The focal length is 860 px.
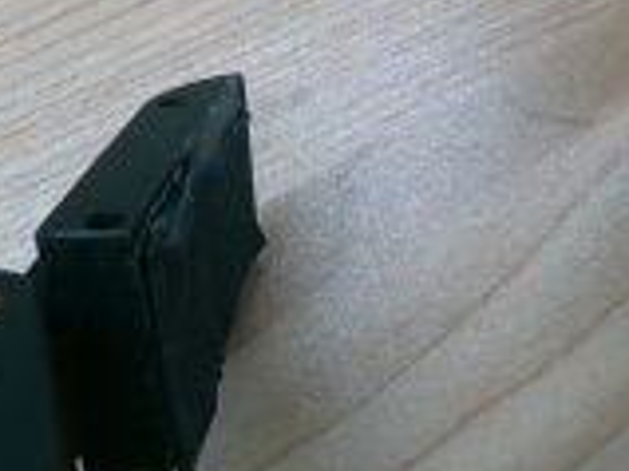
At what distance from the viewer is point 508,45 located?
0.388 ft

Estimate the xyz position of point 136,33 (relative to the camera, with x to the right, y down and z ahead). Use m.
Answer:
(-0.025, -0.029, 0.126)

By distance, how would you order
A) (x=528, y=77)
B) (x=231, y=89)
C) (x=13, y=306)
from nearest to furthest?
1. (x=13, y=306)
2. (x=231, y=89)
3. (x=528, y=77)

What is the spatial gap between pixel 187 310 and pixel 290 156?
0.133 ft

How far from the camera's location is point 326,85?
0.119 meters

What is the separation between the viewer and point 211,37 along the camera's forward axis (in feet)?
0.408

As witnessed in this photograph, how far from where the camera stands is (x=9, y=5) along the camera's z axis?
0.130m

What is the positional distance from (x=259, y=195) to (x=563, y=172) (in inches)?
1.58

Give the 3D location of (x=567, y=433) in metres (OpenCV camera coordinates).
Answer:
(0.029, 0.023, 0.098)

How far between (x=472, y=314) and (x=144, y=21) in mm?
64

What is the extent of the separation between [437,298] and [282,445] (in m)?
0.025

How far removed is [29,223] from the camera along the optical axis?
11.7 centimetres

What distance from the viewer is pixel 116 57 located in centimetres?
12.5

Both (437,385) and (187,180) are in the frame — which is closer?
(187,180)

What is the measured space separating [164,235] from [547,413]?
5.1 centimetres

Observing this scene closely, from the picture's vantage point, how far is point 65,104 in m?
0.123

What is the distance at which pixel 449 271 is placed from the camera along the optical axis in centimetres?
10.7

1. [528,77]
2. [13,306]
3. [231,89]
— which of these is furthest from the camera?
[528,77]

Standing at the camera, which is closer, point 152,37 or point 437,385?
point 437,385

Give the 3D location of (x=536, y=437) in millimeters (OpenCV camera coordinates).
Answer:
(26, 23, 98)

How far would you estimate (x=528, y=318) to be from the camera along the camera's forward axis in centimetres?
10.3

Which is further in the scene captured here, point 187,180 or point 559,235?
point 559,235
